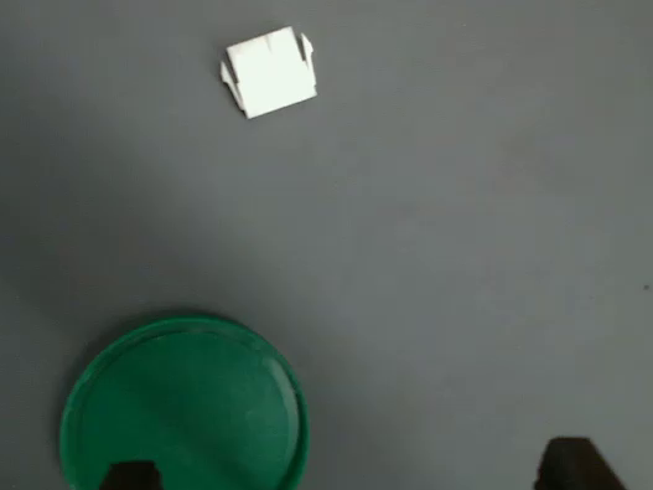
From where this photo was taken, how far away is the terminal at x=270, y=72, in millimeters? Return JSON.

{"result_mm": 256}

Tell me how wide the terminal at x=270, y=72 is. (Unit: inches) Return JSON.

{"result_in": 1.2}

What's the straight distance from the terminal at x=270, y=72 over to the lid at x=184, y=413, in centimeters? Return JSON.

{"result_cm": 12.6}

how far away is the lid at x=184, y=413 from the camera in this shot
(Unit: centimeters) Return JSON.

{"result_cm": 27.5}

